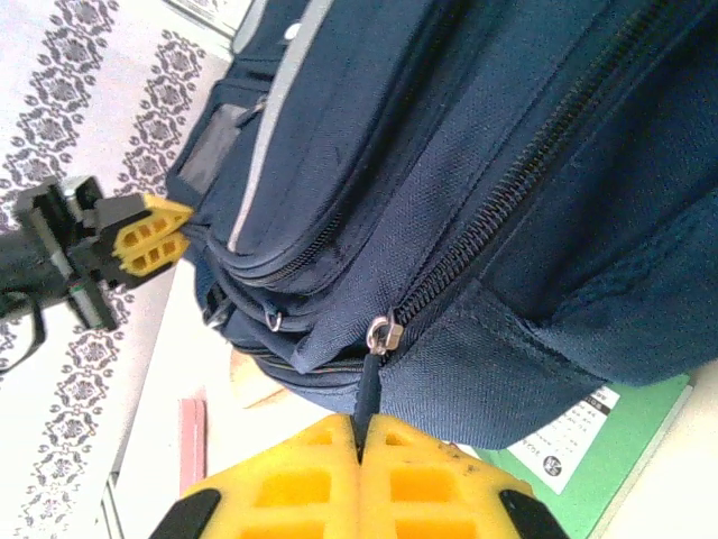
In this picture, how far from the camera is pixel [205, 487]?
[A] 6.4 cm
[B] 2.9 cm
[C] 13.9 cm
A
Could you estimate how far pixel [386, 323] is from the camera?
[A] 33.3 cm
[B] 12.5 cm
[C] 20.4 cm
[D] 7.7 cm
B
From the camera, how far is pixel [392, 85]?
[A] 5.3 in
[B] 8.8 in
A
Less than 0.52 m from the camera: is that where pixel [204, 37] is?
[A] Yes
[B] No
B
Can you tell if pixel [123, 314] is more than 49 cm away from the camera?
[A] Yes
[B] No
A
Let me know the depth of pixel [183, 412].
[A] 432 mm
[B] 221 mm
A
